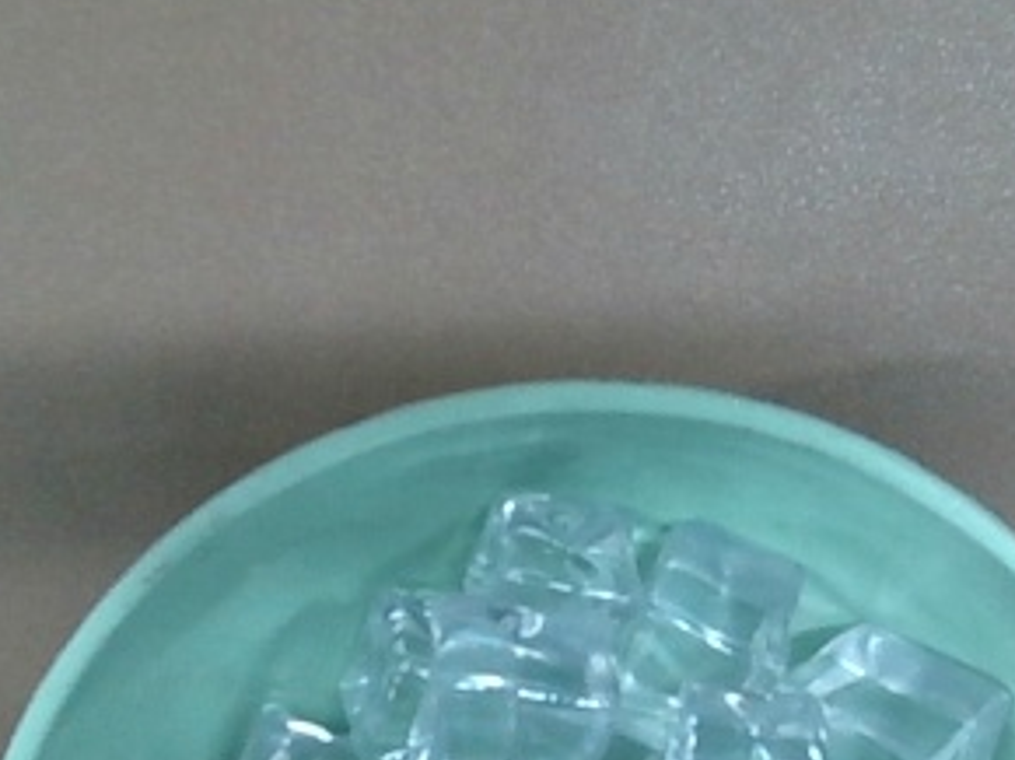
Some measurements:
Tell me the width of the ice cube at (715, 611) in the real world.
The width across the ice cube at (715, 611) works out to 20mm.
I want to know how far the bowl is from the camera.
Looking through the camera, the bowl is about 162mm away.
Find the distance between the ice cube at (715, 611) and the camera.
The camera is separated from the ice cube at (715, 611) by 172mm.
